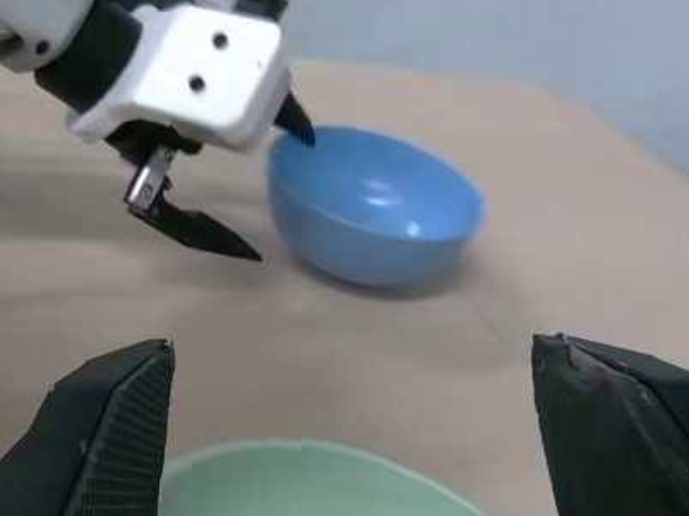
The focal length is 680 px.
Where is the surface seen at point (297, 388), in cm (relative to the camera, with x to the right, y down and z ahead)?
(-2.2, 6.1, 31.5)

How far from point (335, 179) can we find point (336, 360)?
0.132 meters

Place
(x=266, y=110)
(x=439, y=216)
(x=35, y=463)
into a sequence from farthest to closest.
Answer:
(x=439, y=216) > (x=266, y=110) > (x=35, y=463)

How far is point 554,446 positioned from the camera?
95 mm

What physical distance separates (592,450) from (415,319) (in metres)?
0.304

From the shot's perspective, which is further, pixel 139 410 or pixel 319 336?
pixel 319 336

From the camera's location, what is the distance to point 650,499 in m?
0.069

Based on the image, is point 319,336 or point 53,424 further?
point 319,336

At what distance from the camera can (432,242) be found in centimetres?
36.1

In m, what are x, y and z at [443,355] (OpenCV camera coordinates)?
(0.053, 0.053, 0.367)

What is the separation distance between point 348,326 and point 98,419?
296mm

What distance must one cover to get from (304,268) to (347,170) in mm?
75

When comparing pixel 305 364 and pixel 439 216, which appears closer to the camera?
pixel 305 364

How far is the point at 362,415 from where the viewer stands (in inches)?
12.28

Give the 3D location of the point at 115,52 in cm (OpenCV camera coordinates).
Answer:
(-9.4, -8.4, 27.3)

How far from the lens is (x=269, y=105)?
10.77 inches

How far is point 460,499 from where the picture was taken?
0.223 meters

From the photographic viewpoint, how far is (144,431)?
8.2 cm

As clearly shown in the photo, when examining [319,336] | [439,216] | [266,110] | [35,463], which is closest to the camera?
[35,463]

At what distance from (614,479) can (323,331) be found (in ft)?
0.921

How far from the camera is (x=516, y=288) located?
0.446 m

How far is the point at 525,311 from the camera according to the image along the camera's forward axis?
427mm
